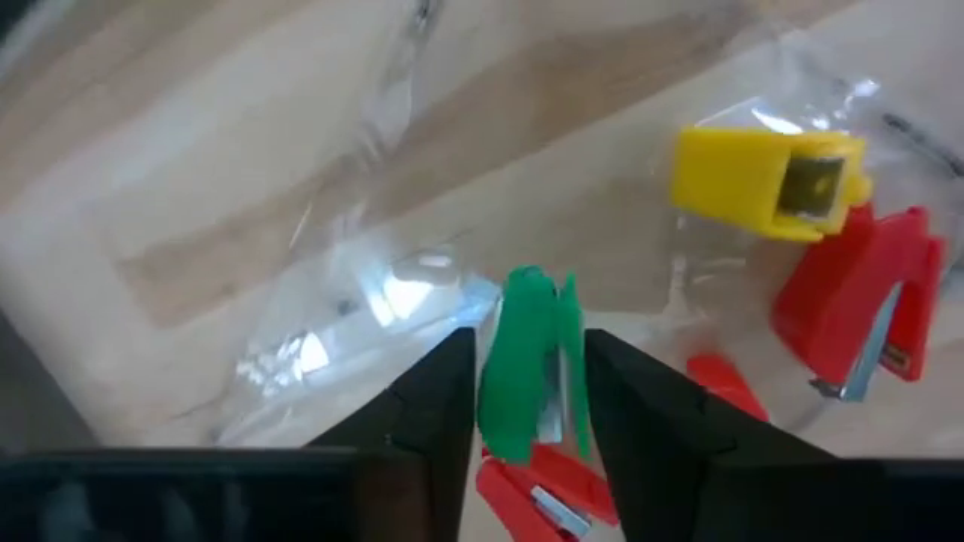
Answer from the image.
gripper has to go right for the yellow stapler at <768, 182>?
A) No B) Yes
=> B
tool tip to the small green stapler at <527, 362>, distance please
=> 10 millimetres
